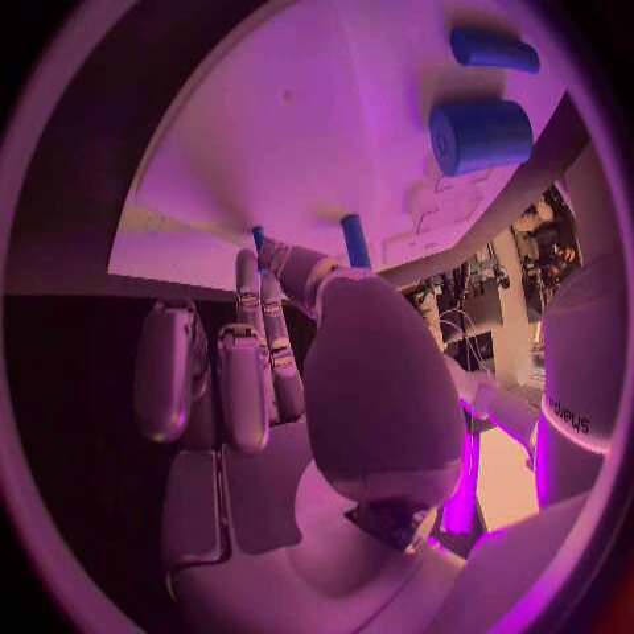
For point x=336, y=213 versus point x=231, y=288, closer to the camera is point x=336, y=213.
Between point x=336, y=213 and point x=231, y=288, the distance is 19.2 cm.
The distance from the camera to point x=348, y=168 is 9.6 cm.
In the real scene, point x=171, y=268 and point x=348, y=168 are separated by 18.1 cm, point to point.
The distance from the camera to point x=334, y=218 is 14.4 cm.
